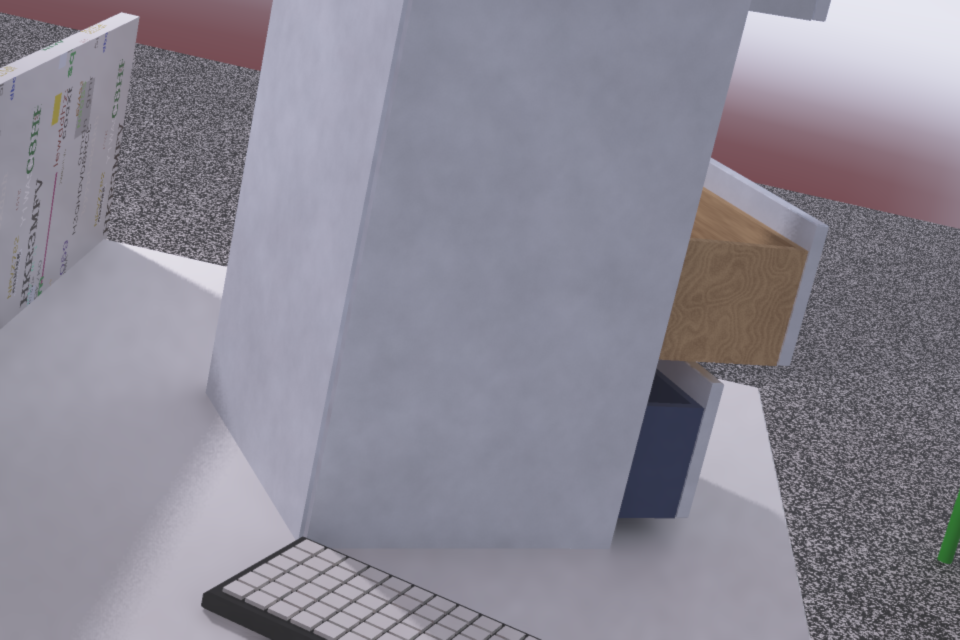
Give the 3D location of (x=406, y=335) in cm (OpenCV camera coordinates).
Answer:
(-5.5, 1.2, 129.8)

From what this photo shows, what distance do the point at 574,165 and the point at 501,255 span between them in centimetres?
8.7

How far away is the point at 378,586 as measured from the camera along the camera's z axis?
126.2 centimetres

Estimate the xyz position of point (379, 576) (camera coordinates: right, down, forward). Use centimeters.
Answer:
(-7.4, 18.9, 127.8)

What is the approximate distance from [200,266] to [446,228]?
27.80 inches

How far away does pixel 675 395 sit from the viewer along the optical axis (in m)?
1.492

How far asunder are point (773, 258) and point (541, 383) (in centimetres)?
23.1

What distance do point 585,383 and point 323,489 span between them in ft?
0.738

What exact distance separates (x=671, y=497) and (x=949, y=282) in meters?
4.109

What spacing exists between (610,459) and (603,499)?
0.120ft

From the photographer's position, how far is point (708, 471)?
1.661 metres

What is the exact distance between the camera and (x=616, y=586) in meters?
1.384

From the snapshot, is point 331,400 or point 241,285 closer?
point 331,400

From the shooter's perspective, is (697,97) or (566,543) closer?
(697,97)

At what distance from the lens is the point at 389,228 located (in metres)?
1.259

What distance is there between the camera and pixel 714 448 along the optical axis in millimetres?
1723

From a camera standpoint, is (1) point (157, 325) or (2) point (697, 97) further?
(1) point (157, 325)

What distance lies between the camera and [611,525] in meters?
1.440

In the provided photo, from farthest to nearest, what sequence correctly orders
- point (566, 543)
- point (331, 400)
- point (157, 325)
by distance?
point (157, 325)
point (566, 543)
point (331, 400)

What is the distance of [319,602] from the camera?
122.1cm

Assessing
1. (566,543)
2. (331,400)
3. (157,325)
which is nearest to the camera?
(331,400)

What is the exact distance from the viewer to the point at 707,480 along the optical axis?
1.638 metres

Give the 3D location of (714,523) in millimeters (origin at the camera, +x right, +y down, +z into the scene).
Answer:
(209, 181, 1545)
